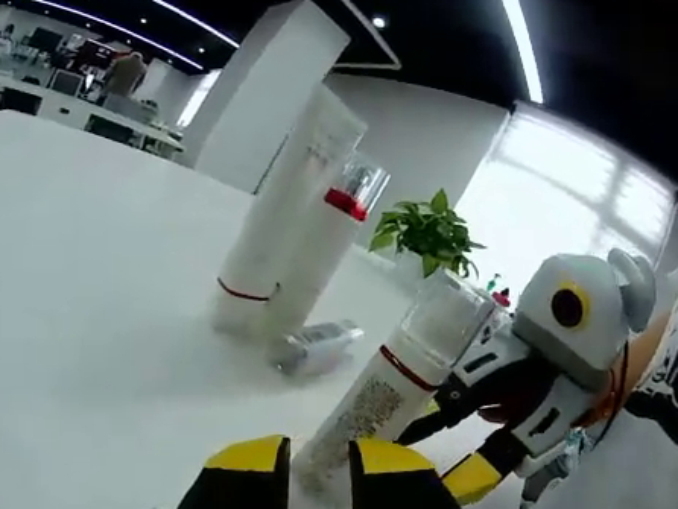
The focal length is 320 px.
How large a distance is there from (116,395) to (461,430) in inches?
12.36

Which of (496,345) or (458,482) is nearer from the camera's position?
(458,482)

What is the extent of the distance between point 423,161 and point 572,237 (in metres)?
1.405

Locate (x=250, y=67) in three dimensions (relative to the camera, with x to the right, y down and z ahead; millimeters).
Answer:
(-706, -1600, 2306)

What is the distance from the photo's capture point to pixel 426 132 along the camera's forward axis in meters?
2.732

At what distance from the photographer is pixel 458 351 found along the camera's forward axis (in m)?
0.113

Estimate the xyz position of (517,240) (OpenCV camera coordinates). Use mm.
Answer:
(1324, -132, 2121)

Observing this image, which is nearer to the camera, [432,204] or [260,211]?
[260,211]

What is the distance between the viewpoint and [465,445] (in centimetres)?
25.5

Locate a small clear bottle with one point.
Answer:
[316,347]

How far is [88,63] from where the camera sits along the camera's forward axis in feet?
8.719

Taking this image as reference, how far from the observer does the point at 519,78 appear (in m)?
2.111

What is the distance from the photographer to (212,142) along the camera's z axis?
7.866 ft

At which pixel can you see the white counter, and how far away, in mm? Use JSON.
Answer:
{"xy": [44, 271], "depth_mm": 146}

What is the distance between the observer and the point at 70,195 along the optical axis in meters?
0.269

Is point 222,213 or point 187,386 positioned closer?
point 187,386

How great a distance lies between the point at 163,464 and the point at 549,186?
105.23 inches

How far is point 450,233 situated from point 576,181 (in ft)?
5.763

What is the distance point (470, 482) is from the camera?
0.367 ft
